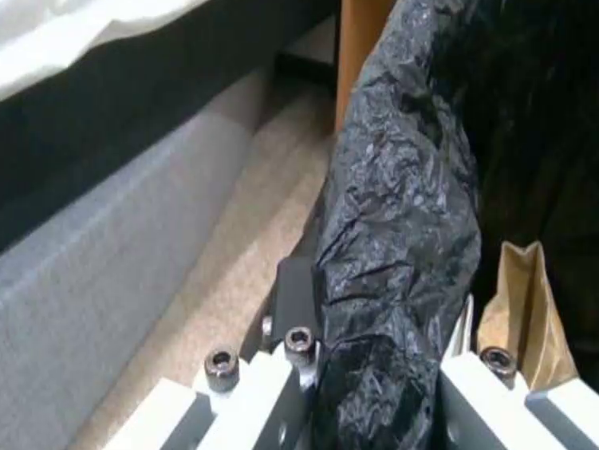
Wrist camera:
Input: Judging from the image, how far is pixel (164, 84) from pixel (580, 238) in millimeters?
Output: 437
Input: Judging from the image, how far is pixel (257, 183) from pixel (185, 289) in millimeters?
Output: 259
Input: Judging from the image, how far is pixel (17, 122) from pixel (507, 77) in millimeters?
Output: 369
